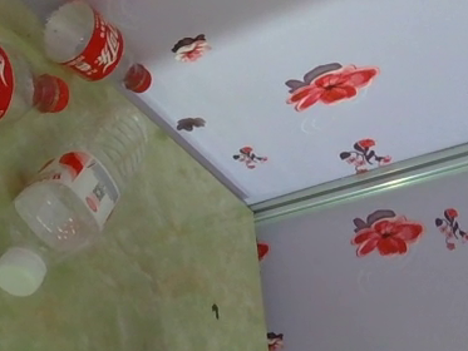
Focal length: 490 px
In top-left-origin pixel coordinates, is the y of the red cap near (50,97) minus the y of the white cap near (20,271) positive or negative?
negative
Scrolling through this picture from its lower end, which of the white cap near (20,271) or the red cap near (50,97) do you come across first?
the white cap
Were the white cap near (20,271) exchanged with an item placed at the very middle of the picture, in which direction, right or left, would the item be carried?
left
